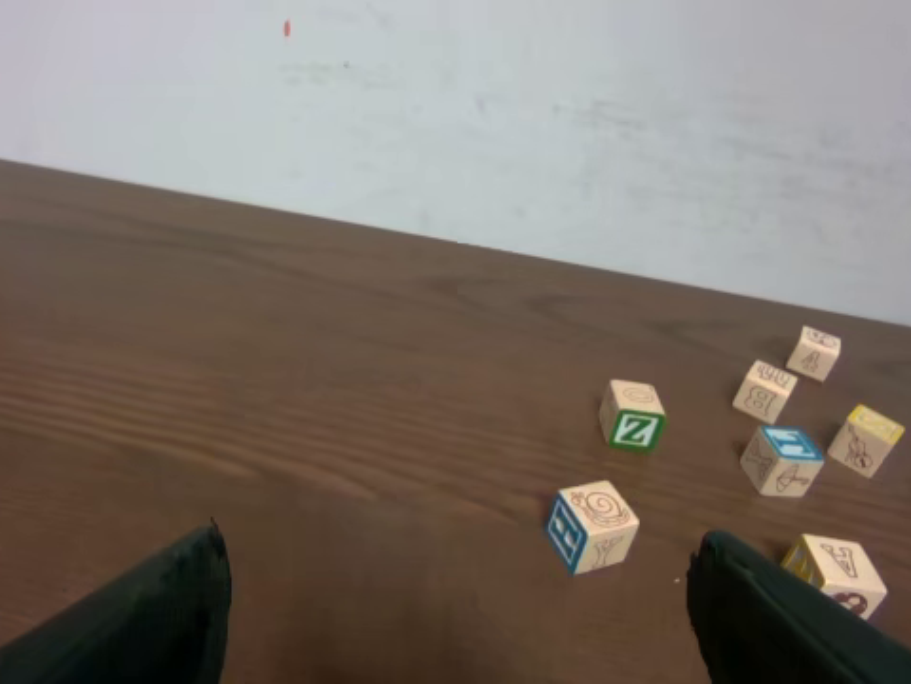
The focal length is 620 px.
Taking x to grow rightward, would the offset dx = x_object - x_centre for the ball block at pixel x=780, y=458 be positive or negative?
positive
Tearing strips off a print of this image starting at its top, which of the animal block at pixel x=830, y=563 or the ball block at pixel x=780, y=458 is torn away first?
the ball block
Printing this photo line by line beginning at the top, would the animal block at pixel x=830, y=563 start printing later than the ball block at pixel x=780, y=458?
yes
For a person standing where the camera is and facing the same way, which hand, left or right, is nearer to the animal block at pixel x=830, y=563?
right
